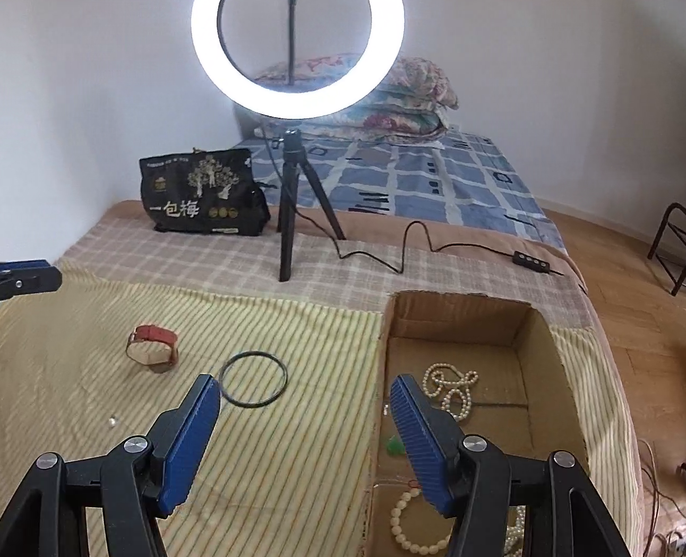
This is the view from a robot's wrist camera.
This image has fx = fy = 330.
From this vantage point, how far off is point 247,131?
Around 1132 mm.

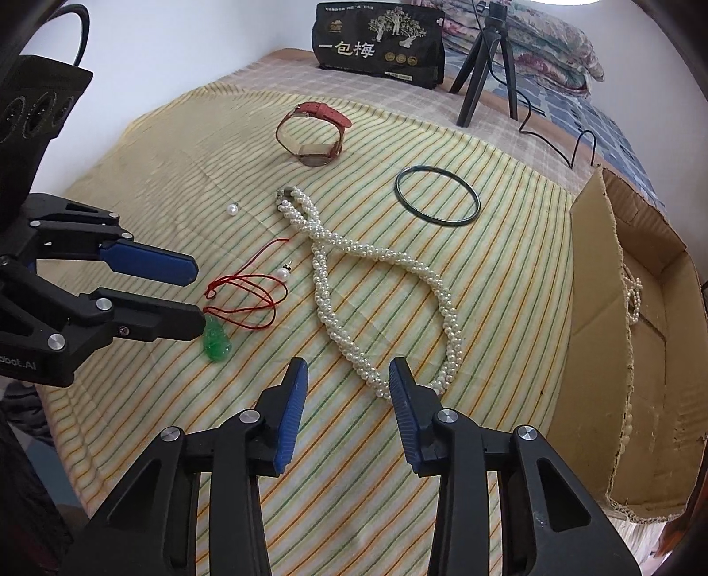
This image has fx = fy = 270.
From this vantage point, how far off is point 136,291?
Around 159 mm.

